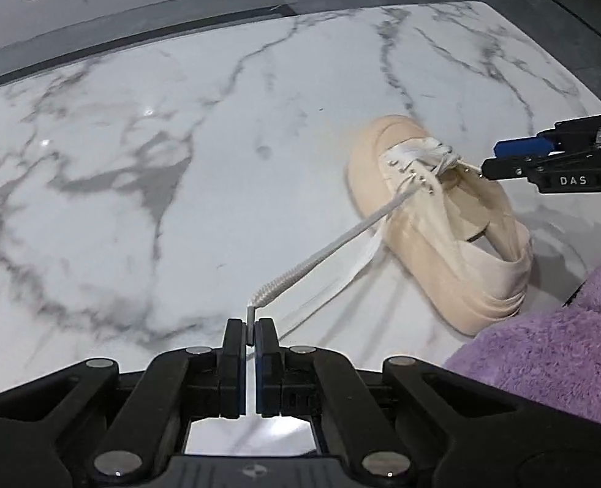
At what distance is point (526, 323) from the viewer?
0.27m

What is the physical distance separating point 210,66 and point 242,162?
0.20m

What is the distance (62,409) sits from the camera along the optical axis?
0.07 meters

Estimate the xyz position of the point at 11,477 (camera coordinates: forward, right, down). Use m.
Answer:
(0.048, -0.039, 0.033)

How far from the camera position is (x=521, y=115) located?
610 millimetres

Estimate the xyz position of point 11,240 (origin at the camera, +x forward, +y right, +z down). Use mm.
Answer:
(409, -299, -1)

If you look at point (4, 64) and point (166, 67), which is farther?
point (4, 64)

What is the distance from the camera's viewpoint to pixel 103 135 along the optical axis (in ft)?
1.65

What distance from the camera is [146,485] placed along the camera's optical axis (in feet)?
0.17

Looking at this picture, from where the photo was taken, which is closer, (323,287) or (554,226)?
(323,287)

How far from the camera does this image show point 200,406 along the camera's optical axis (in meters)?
0.10

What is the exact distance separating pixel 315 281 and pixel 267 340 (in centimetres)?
29.3

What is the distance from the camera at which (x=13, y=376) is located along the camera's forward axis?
1.092ft

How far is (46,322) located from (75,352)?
4.4 centimetres

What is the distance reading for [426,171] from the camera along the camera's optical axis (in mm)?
385

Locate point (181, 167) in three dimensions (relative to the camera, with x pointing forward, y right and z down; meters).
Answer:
(0.486, -0.131, -0.084)

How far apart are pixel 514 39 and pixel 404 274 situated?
2.026ft

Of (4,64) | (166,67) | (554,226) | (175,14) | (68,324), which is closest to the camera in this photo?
(68,324)

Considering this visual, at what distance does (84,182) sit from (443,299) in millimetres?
390

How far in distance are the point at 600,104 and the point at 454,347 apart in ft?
1.96

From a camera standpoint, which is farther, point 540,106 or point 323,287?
point 540,106

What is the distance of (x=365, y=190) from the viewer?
1.476 ft

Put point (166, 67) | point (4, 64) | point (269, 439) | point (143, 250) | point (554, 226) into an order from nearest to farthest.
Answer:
point (269, 439) < point (143, 250) < point (554, 226) < point (166, 67) < point (4, 64)
